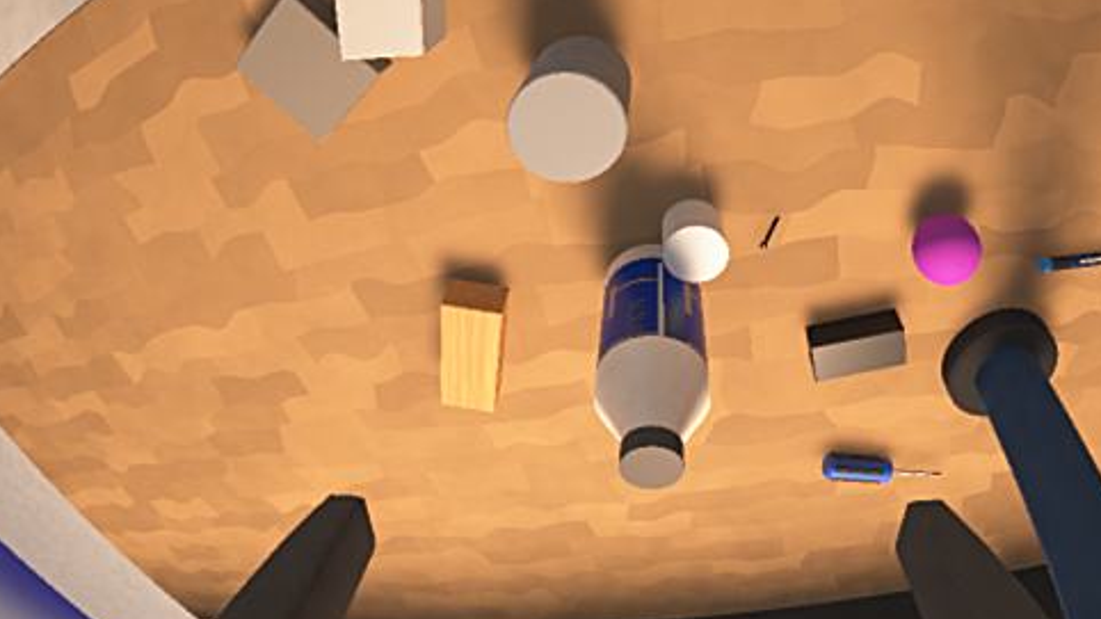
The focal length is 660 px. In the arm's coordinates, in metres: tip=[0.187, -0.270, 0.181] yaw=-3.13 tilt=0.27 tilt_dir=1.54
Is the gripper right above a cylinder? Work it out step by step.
Cylinder: at (572, 110)
Spot straight below the gripper: (648, 60)
Error right in the image: about -0.031 m
Error up in the image: about -0.004 m
Image right, in the arm's axes = (cos(yaw), sin(yaw)) = (cos(-3.13), sin(-3.13)) = (-1.000, -0.012)
Image up, in the arm's axes = (-sin(yaw), cos(yaw)) = (0.012, -1.000)
Move = error right * image right + error up * image up = -0.031 * (-1.000, -0.012) + (-0.004) * (0.012, -1.000) = (0.031, 0.004) m
Goal = tip + move = (0.187, -0.270) + (0.031, 0.004) = (0.218, -0.266) m
Distance to move = sqrt(0.031^2 + 0.004^2) = 0.031 m
Lined up (within 0.02 m)? 0.031 >= 0.02, so no
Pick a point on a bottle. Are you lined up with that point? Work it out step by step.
Bottle: at (652, 366)
Spot straight below the gripper: (648, 60)
Error right in the image: about 0.005 m
Error up in the image: about -0.114 m
Image right, in the arm's axes = (cos(yaw), sin(yaw)) = (cos(-3.13), sin(-3.13)) = (-1.000, -0.012)
Image up, in the arm's axes = (-sin(yaw), cos(yaw)) = (0.012, -1.000)
Move = error right * image right + error up * image up = 0.005 * (-1.000, -0.012) + (-0.114) * (0.012, -1.000) = (-0.006, 0.114) m
Goal = tip + move = (0.187, -0.270) + (-0.006, 0.114) = (0.181, -0.156) m
Distance to move = sqrt((-0.006)^2 + 0.114^2) = 0.114 m
Lined up (within 0.02 m)? 0.114 >= 0.02, so no
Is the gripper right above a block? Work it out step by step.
Block: at (473, 343)
Spot straight below the gripper: (648, 60)
Error right in the image: about -0.105 m
Error up in the image: about -0.167 m
Image right, in the arm's axes = (cos(yaw), sin(yaw)) = (cos(-3.13), sin(-3.13)) = (-1.000, -0.012)
Image up, in the arm's axes = (-sin(yaw), cos(yaw)) = (0.012, -1.000)
Move = error right * image right + error up * image up = -0.105 * (-1.000, -0.012) + (-0.167) * (0.012, -1.000) = (0.103, 0.168) m
Goal = tip + move = (0.187, -0.270) + (0.103, 0.168) = (0.290, -0.102) m
Distance to move = sqrt(0.103^2 + 0.168^2) = 0.197 m
Lined up (within 0.02 m)? 0.197 >= 0.02, so no
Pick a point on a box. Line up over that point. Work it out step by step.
Box: at (307, 65)
Spot straight below the gripper: (648, 60)
Error right in the image: about -0.175 m
Error up in the image: about 0.016 m
Image right, in the arm's axes = (cos(yaw), sin(yaw)) = (cos(-3.13), sin(-3.13)) = (-1.000, -0.012)
Image up, in the arm's axes = (-sin(yaw), cos(yaw)) = (0.012, -1.000)
Move = error right * image right + error up * image up = -0.175 * (-1.000, -0.012) + 0.016 * (0.012, -1.000) = (0.175, -0.014) m
Goal = tip + move = (0.187, -0.270) + (0.175, -0.014) = (0.362, -0.284) m
Distance to move = sqrt(0.175^2 + (-0.014)^2) = 0.176 m
Lined up before the move (within 0.02 m)? 0.176 >= 0.02, so no
